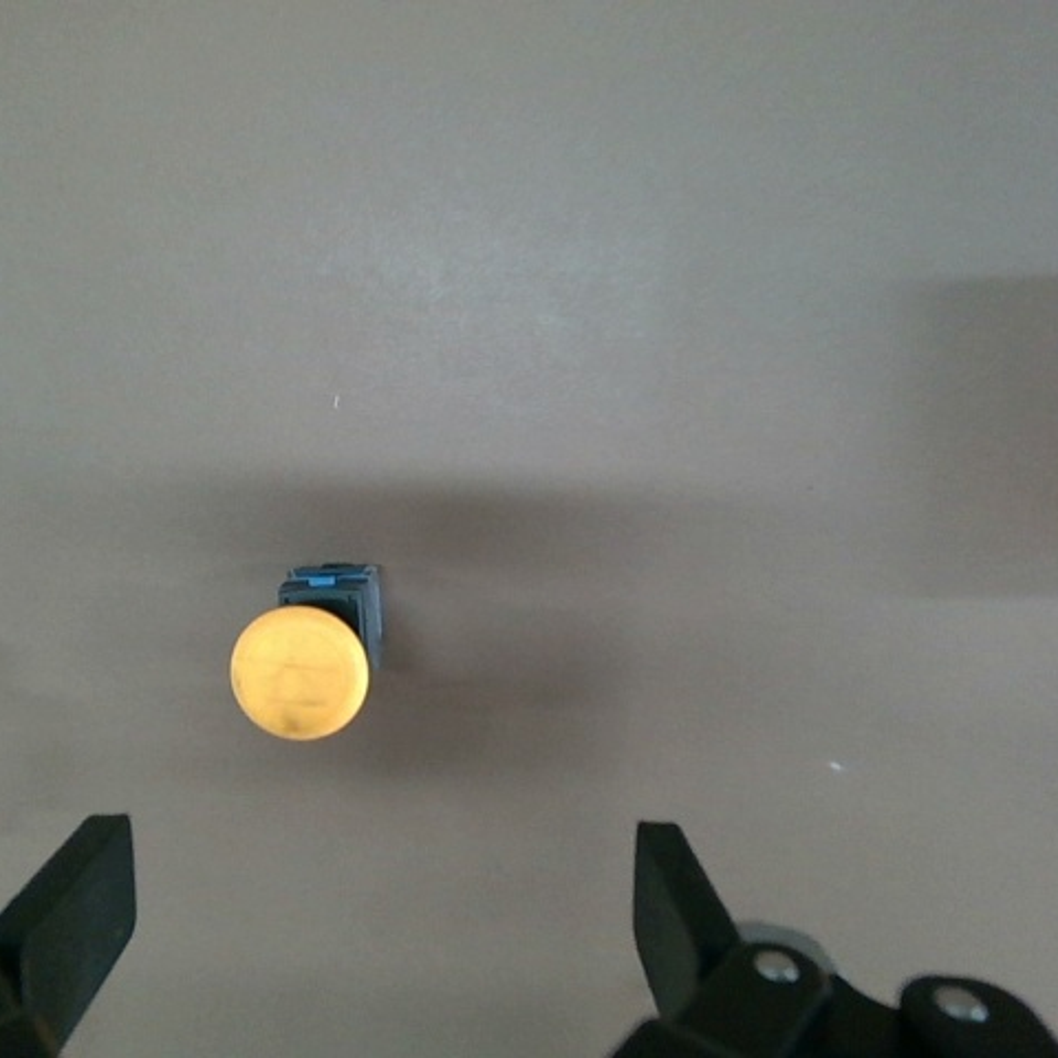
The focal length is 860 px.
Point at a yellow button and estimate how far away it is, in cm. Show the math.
Location: (298, 660)
Opposite edges: (232, 673), (369, 673)
Apparent span = 369 - 232 = 137 px
Actual span: about 3.8 cm
Distance from the camera = focal length * actual span / apparent span = 860 * 3.8 / 137 = 23.9 cm
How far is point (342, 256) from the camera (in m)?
0.296
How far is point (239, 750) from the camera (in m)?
0.324
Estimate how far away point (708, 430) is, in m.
0.301
